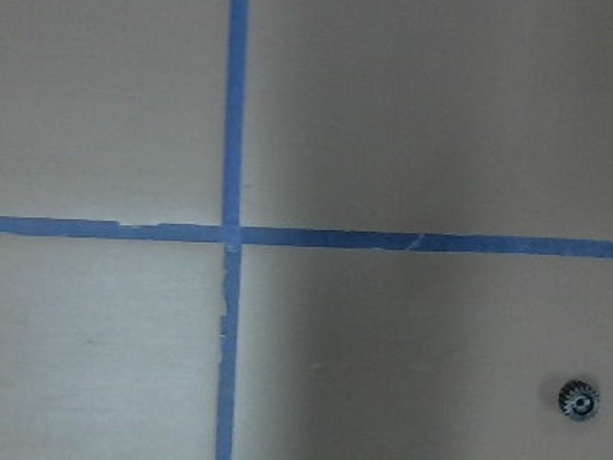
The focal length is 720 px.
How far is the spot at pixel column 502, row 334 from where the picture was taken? Looks like 408 mm.
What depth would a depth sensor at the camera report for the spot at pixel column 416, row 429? Roughly 413 mm from the viewpoint.
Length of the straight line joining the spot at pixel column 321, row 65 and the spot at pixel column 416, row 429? Just about 215 mm.
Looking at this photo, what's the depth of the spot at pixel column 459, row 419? It's roughly 412 mm from the lens.
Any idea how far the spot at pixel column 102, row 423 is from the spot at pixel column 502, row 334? It comes to 239 mm.
